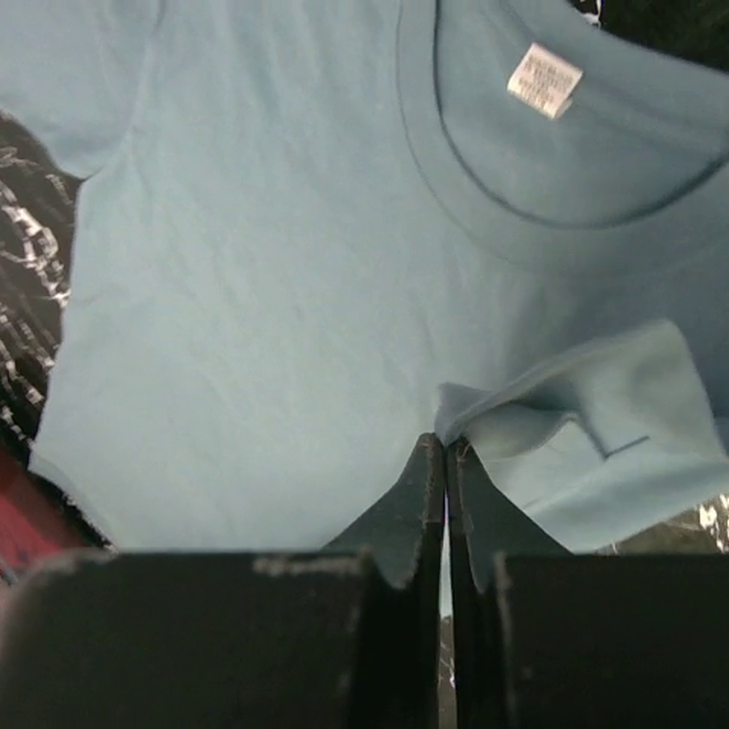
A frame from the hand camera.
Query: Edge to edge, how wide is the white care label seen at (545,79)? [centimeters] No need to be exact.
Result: 3 centimeters wide.
